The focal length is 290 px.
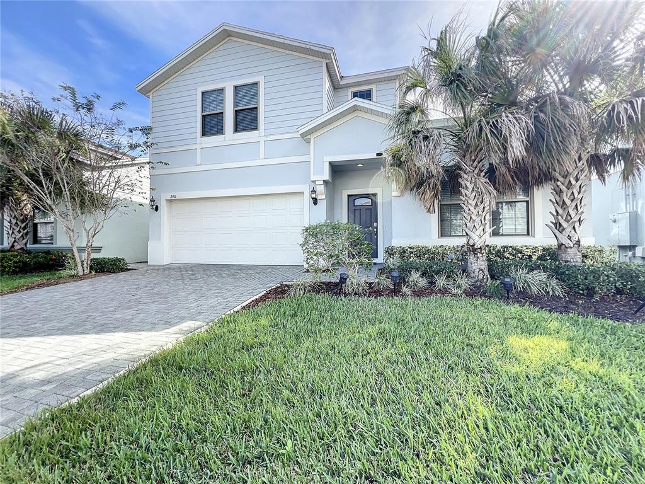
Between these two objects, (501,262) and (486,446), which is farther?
(501,262)

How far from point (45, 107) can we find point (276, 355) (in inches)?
405

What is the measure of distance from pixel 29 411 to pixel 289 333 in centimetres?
230

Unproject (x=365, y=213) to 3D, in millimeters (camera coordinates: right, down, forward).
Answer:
(1492, -984, 10055)

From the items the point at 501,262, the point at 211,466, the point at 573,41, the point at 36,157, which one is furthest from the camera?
the point at 36,157

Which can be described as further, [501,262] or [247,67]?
[247,67]

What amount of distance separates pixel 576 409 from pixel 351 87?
1168cm

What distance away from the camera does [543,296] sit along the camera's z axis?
5.12 m

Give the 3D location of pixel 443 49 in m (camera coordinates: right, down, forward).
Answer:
(2.22, -3.53, 5.25)

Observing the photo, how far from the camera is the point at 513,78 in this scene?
5289 millimetres

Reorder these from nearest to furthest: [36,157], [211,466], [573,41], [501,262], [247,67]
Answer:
[211,466], [573,41], [501,262], [36,157], [247,67]

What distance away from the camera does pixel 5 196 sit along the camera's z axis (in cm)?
988

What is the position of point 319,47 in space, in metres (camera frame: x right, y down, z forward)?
(-0.09, -6.18, 9.11)

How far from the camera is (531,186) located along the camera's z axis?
24.5 feet

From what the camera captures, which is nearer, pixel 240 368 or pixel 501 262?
pixel 240 368

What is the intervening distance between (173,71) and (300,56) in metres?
4.90

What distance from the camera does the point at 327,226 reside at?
5969 millimetres

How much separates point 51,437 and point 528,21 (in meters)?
7.88

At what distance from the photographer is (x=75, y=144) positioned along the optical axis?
8.29 meters

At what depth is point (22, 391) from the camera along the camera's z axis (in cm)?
256

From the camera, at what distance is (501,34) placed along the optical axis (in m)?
5.02

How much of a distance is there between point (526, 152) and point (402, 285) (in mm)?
3358

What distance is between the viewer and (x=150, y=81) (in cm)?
1058
